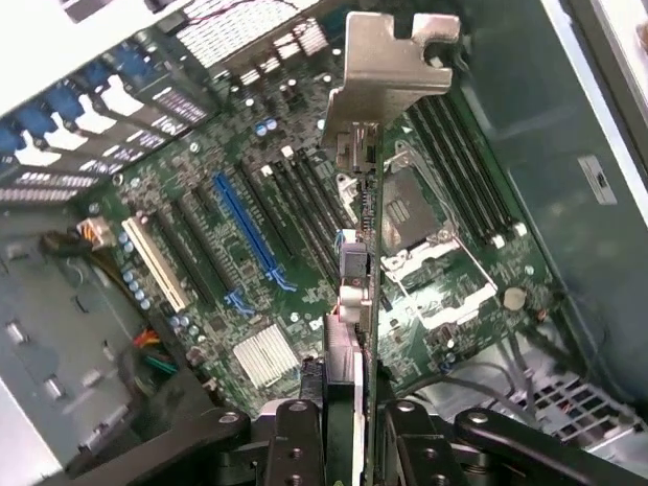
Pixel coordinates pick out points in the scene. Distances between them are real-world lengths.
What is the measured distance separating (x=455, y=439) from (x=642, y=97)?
18.7 centimetres

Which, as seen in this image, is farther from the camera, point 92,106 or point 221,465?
point 92,106

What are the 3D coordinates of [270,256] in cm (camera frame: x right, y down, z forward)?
(-4.4, 1.1, 34.1)

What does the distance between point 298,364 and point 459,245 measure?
168mm

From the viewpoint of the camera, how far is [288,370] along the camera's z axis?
0.354 m

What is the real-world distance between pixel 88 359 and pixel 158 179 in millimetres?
149

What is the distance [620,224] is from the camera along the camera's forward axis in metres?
0.226

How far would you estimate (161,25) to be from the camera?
0.194 metres

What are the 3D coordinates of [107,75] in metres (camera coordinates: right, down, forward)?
(-0.119, -0.092, 0.226)

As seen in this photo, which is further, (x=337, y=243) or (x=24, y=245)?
(x=337, y=243)

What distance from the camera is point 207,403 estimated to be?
32.5 centimetres

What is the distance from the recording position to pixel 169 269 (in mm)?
348

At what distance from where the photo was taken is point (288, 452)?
0.083 metres

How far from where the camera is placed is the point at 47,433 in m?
0.217

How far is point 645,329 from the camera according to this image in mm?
253

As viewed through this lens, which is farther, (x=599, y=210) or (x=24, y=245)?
(x=24, y=245)

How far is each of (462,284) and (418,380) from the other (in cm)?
9.2

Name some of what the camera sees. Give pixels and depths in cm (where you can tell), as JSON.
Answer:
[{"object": "processor socket", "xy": [416, 209], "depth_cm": 34.1}, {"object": "card", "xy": [357, 307]}]
